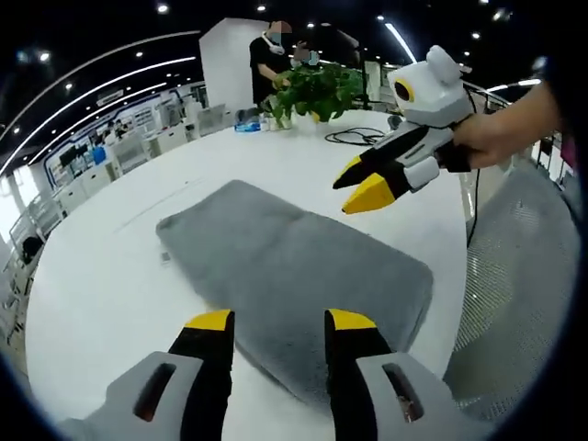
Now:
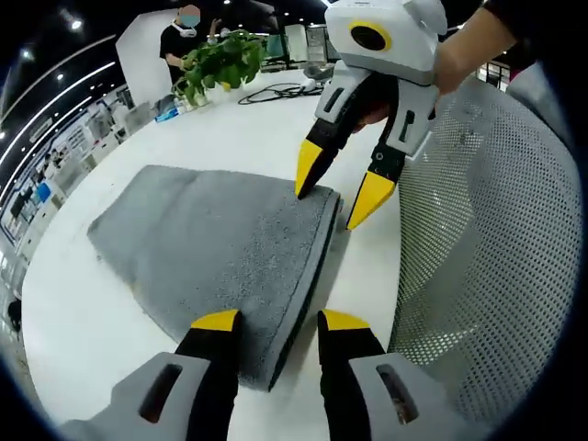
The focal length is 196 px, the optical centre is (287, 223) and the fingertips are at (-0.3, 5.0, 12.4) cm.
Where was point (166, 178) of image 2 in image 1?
[263, 205]
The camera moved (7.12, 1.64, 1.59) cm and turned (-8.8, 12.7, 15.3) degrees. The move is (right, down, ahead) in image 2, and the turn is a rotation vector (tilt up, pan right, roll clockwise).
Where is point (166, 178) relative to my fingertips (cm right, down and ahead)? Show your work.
Match in image 1: (263, 205)
Lens distortion: too large to triangulate
Depth by eye ≈ 23.8 cm
Right of the camera ≈ -17.5 cm
Down from the camera ≈ -6.5 cm
From the fingertips = (right, down, depth) − fingertips = (-17.5, -6.5, 23.8) − (-0.3, 5.0, 12.4) = (-17.2, -11.5, 11.4) cm
Between the fingers? no
